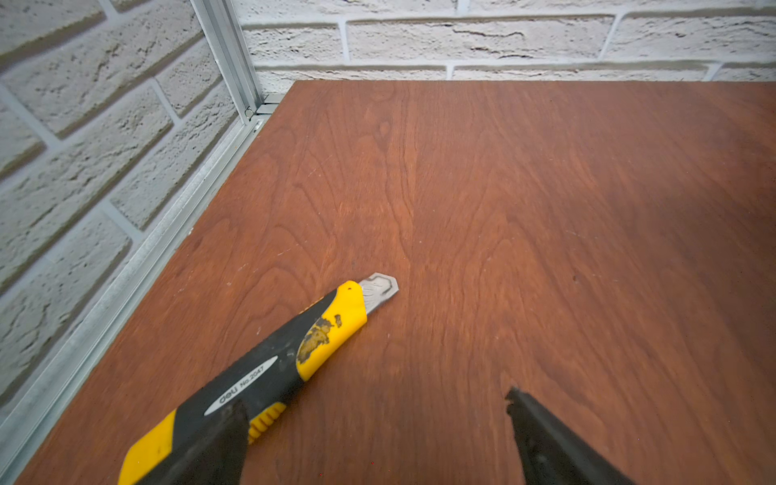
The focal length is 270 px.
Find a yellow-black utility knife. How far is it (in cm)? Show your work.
Pixel: (270, 372)
Edges: (239, 358), (281, 412)
Size in the image = sqrt((281 - 239)**2 + (412 - 358)**2) = 68 px
Physical size ~ 3.6 cm
Depth = focal length * physical size / size in the image = 270 * 3.6 / 68 = 14.3 cm
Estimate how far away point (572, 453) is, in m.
0.07
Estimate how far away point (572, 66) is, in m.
0.35
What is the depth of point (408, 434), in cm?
13.8
